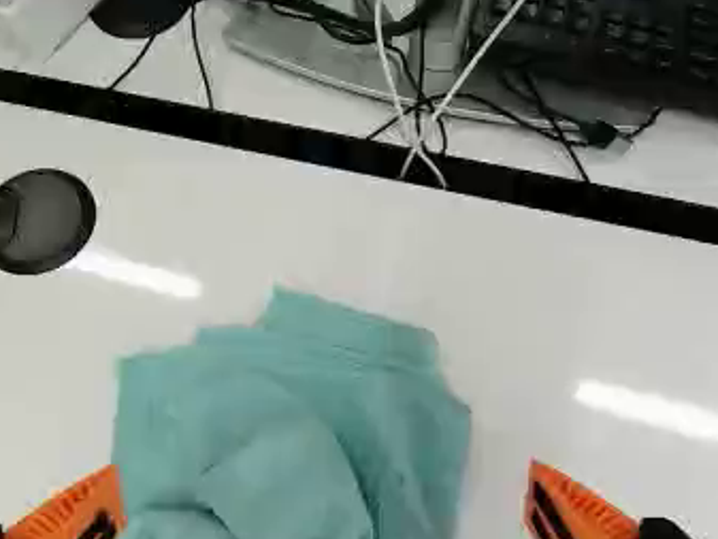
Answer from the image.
The direct distance between the round black grommet at pixel [37, 222] and the spot at [512, 478] works out to 37.9 cm.
Relative to the camera, the round black grommet at pixel [37, 222] sits at a depth of 37.0 cm.
In this image, the depth of the spot at [512, 478] is roughly 30.9 cm.
Seen from the camera, the spot at [18, 188] lies at a depth of 38.3 cm.
The nearer to the camera, of the spot at [218, 152] and the spot at [708, 429], is the spot at [708, 429].
From the look of it, the spot at [431, 263] is 37.3 cm from the camera.
From the lens, the spot at [41, 437] is about 30.4 cm away.
From where the picture was taken, the spot at [243, 299] is about 35.4 cm away.
